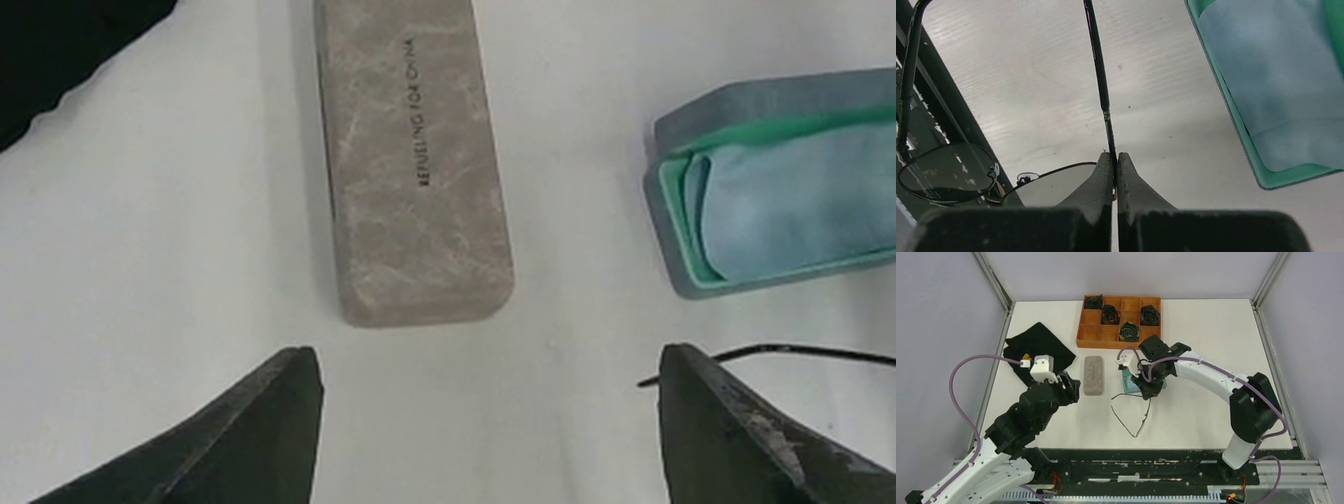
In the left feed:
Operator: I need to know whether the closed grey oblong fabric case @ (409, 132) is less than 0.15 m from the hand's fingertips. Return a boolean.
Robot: false
